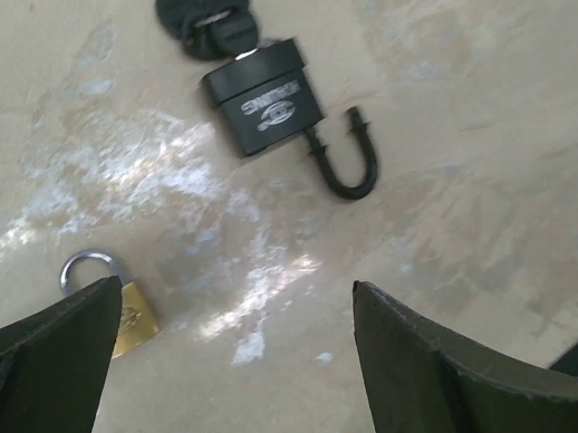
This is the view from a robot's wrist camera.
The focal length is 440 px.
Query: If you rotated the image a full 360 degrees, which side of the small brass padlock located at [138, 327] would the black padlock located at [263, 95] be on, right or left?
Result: right
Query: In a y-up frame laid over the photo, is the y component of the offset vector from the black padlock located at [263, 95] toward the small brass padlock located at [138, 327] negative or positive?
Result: negative
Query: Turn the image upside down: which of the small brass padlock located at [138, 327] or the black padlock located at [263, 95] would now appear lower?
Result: the black padlock
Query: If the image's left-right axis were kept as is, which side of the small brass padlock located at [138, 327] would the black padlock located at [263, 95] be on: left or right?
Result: right
